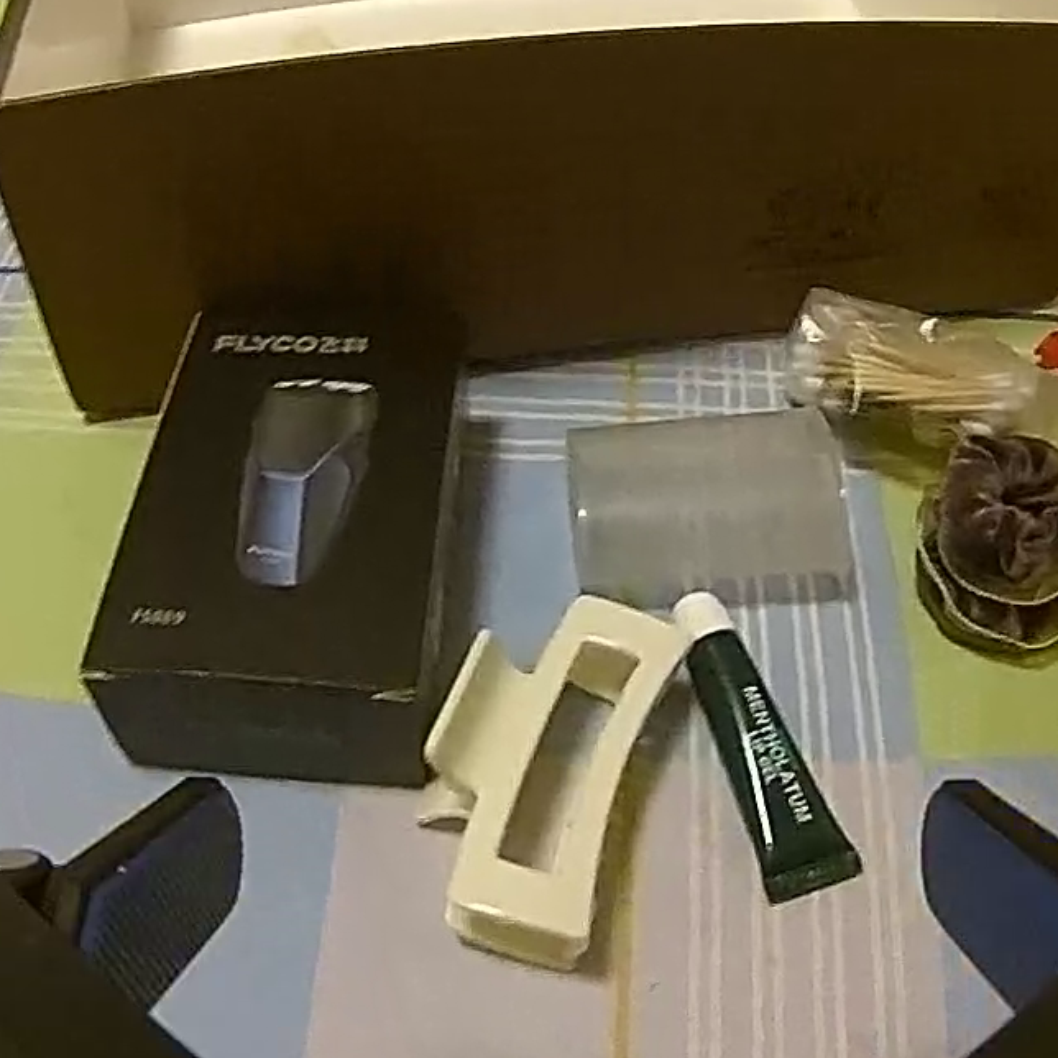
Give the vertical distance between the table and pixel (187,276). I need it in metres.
0.051 meters.
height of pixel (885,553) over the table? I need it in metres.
0.000 meters.
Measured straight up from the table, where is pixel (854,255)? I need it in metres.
0.030 meters.
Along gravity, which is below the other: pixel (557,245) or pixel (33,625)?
Pixel (33,625).
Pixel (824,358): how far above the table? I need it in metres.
0.025 meters.
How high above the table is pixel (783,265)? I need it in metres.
0.029 meters.
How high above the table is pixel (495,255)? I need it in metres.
0.045 meters.
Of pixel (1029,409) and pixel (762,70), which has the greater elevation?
Pixel (762,70).
